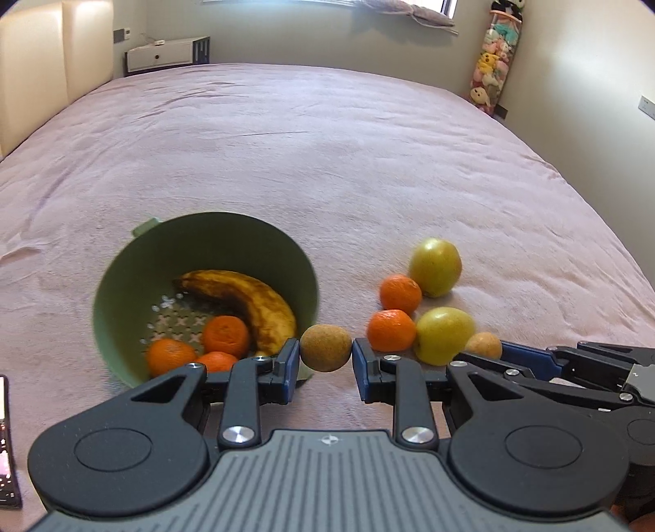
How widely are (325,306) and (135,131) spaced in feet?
2.25

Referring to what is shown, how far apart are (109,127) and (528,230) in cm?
107.1

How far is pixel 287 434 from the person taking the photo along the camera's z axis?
6.2cm

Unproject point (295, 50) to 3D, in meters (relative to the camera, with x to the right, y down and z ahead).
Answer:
(-0.245, -1.593, 1.750)

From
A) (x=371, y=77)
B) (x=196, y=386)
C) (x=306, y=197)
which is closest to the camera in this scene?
(x=196, y=386)

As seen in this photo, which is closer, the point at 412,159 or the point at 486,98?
the point at 412,159

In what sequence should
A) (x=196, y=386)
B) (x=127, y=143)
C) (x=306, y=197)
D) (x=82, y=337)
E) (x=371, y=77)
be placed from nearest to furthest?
(x=196, y=386) → (x=82, y=337) → (x=306, y=197) → (x=127, y=143) → (x=371, y=77)

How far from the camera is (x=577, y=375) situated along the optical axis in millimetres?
130

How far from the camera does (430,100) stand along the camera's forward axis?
1076 millimetres

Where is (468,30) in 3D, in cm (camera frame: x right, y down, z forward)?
(110.7, -193.8, 166.3)

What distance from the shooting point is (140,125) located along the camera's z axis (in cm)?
62.5

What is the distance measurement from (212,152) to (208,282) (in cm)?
36.5

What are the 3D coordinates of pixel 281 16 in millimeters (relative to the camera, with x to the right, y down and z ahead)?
(-334, -1789, 1542)

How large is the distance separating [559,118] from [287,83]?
1.79 meters

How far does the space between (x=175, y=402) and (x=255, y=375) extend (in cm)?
3.1

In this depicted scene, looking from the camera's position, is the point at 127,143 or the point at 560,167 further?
the point at 560,167

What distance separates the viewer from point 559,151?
1494 millimetres

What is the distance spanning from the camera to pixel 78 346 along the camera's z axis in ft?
0.79

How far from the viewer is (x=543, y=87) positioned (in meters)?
1.47

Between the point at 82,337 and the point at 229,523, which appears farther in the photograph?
the point at 82,337

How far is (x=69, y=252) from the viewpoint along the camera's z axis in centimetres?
31.9

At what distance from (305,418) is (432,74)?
8.431 feet

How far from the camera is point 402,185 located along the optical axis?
525mm
